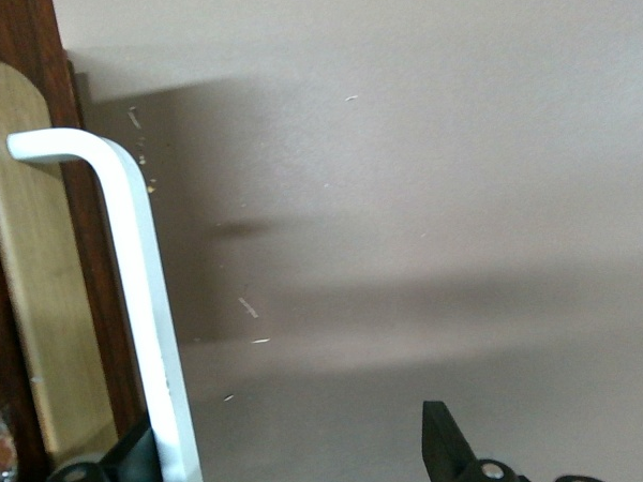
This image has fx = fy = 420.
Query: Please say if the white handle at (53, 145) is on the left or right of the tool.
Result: left
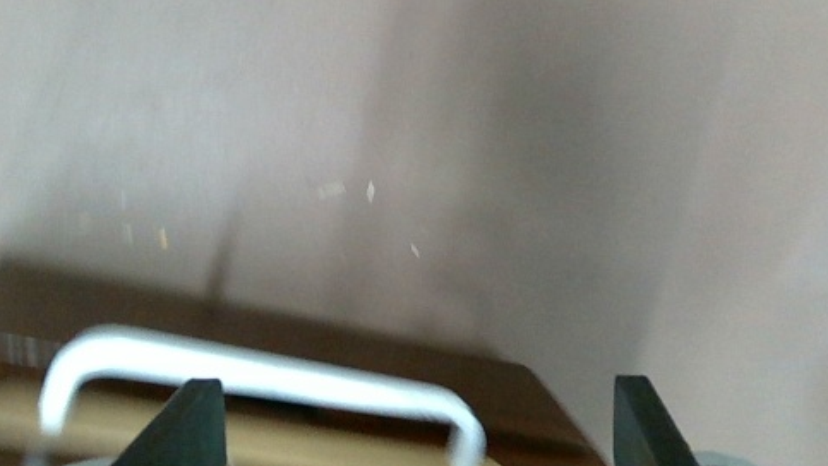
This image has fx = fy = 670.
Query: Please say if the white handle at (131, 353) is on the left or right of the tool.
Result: left
